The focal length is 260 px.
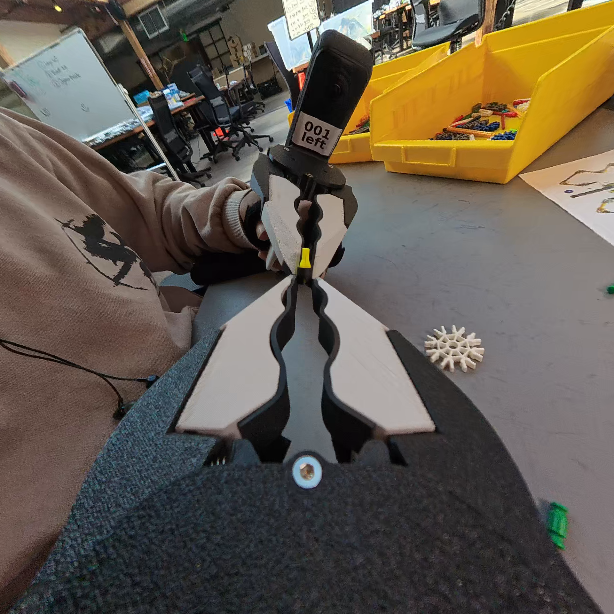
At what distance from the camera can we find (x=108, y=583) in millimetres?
39

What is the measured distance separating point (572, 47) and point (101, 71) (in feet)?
10.47

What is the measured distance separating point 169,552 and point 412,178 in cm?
46.5

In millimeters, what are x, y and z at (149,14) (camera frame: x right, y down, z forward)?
(-3049, -5645, 4977)

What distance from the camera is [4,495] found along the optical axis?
0.502 ft

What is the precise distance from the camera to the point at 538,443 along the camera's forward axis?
0.14 m

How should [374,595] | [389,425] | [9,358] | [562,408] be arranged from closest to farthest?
[374,595], [389,425], [562,408], [9,358]

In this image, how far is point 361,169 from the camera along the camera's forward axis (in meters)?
0.48

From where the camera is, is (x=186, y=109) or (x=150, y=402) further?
(x=186, y=109)

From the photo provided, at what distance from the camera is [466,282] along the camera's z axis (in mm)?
232

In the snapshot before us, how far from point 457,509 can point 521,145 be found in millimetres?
369

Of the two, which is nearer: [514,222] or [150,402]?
[150,402]

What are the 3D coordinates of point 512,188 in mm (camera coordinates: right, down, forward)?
(242, -140, 303)

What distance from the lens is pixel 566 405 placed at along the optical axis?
151mm

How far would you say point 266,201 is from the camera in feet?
0.60

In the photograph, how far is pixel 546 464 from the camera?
0.14m

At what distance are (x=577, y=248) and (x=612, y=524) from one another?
20.2 cm

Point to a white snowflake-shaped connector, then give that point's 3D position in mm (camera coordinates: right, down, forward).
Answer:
(454, 352), at (107, 33, 188)
